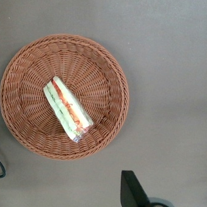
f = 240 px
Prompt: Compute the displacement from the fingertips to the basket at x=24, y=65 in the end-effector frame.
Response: Left 94 millimetres / up 63 millimetres / forward 397 millimetres.

